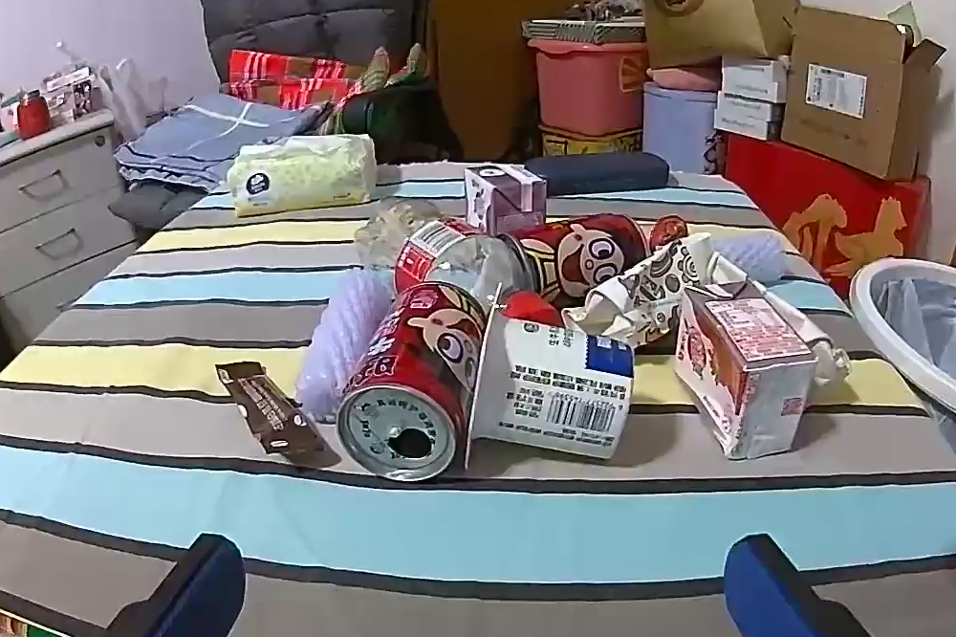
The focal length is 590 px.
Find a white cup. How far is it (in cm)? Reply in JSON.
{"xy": [555, 391], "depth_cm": 21.7}
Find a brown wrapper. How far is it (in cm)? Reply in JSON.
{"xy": [273, 412], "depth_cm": 25.7}
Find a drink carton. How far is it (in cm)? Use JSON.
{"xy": [742, 368], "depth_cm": 21.5}
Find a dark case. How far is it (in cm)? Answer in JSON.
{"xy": [595, 171], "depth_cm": 52.6}
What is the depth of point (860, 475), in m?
0.223
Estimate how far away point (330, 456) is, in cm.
24.5
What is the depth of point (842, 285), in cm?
93.4
